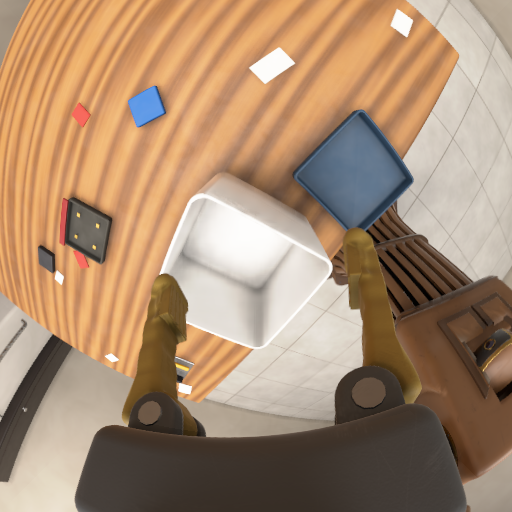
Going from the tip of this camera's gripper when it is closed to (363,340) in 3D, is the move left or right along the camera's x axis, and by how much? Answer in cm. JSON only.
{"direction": "right", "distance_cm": 3.6}

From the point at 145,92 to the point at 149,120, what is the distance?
0.045m

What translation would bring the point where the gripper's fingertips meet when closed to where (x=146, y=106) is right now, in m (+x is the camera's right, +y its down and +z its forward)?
(-0.158, -0.223, 0.116)

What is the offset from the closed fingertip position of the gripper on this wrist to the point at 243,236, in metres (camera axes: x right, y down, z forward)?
(-0.022, -0.040, 0.224)

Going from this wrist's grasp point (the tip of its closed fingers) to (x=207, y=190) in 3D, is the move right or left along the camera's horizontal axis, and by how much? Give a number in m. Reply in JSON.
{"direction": "left", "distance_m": 0.047}

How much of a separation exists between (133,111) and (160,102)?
0.147 ft

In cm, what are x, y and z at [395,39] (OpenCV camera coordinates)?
(21.9, -34.0, 19.1)

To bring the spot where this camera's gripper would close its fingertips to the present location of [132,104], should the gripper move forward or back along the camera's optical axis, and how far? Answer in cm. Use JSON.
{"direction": "forward", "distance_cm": 11.2}

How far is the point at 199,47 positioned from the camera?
0.218 metres

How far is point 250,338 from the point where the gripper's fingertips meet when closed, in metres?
0.196

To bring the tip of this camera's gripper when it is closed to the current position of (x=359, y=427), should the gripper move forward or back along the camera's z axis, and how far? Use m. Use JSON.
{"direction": "back", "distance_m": 0.104}

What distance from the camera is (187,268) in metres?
0.351

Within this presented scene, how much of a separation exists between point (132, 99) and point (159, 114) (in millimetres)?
54

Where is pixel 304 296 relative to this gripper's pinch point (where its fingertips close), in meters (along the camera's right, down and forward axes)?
(0.054, 0.037, 0.119)

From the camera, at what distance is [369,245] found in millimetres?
106

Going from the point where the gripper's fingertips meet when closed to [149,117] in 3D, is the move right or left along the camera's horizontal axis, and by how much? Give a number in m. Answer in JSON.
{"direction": "left", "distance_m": 0.154}

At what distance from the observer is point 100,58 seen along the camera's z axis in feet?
0.673

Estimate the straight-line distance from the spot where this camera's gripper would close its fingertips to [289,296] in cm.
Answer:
16.5

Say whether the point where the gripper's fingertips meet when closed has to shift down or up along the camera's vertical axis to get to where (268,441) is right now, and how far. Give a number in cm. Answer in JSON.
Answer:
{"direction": "down", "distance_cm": 2.8}

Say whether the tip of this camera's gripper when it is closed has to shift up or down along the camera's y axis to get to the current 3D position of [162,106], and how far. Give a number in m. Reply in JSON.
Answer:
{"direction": "up", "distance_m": 0.219}
